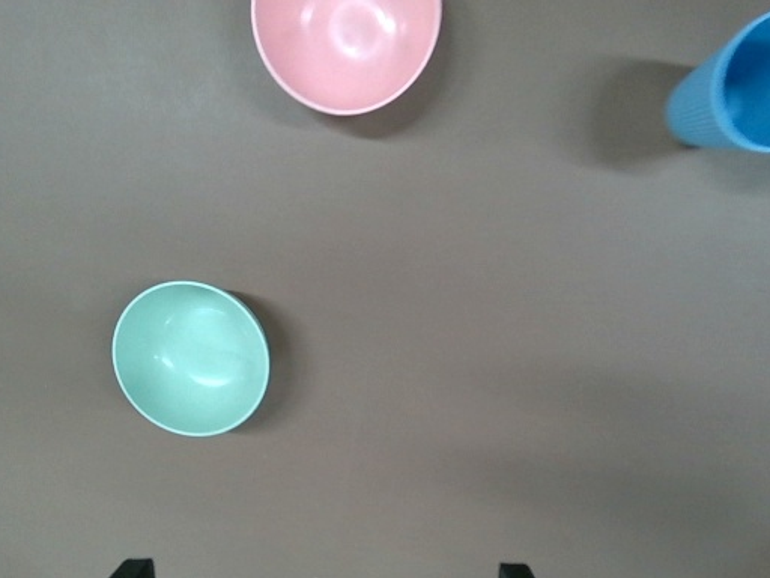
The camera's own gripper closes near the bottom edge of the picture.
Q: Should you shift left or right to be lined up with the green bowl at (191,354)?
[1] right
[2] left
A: 2
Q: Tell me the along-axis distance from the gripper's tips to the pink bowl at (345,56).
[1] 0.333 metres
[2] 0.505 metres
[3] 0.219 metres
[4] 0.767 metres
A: 1
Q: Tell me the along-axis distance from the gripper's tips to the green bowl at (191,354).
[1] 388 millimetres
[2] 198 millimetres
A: 1
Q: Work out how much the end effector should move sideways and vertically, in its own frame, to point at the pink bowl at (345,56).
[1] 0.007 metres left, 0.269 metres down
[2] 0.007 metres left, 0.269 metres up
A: 2
